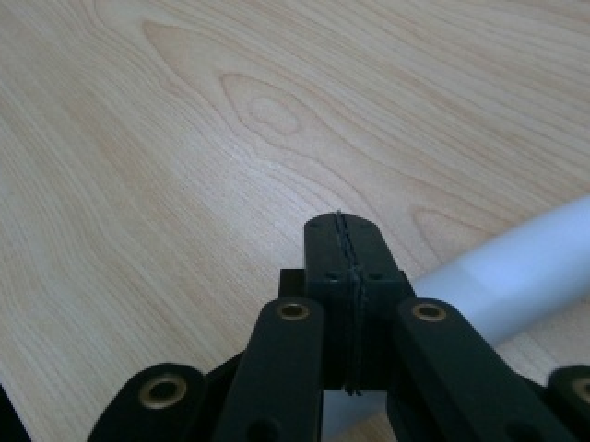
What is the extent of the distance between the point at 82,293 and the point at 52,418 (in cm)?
3.9

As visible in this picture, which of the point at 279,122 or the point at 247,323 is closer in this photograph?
the point at 247,323

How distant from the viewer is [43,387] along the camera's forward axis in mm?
129

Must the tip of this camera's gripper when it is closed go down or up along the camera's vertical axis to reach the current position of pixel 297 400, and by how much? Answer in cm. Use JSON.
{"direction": "down", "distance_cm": 1.6}

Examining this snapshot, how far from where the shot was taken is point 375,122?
0.149 m

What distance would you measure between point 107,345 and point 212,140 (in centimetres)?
8.2

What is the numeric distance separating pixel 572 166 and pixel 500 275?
0.063 meters

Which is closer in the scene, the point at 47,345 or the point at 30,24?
the point at 47,345

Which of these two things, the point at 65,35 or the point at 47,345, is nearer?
the point at 47,345

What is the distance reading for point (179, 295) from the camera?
135 mm

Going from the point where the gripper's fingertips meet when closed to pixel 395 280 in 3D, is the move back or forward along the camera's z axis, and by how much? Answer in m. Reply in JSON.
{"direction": "back", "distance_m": 0.037}

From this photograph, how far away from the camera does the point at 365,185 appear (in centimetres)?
14.0

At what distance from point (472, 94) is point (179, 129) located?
114 mm

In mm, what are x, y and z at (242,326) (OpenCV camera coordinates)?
(-17, 33, 127)

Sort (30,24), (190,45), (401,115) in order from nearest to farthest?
(401,115) → (190,45) → (30,24)

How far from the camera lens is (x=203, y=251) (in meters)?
0.139

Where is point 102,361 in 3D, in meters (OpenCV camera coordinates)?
(-0.062, 0.045, 0.130)

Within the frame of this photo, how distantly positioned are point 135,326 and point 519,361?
11.7cm

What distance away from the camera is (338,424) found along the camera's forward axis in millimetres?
89

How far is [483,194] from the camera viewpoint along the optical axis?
0.430 ft

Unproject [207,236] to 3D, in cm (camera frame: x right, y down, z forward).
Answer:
(-3.1, 0.5, 14.2)

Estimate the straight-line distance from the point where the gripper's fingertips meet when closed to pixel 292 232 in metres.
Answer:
0.028

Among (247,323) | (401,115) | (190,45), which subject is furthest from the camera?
(190,45)

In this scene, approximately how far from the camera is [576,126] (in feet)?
0.443

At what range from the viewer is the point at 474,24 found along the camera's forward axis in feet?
0.524

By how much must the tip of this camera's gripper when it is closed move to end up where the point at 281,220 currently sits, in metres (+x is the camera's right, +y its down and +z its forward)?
(-0.016, -0.007, 0.027)

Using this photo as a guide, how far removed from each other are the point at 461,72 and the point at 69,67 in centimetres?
17.5
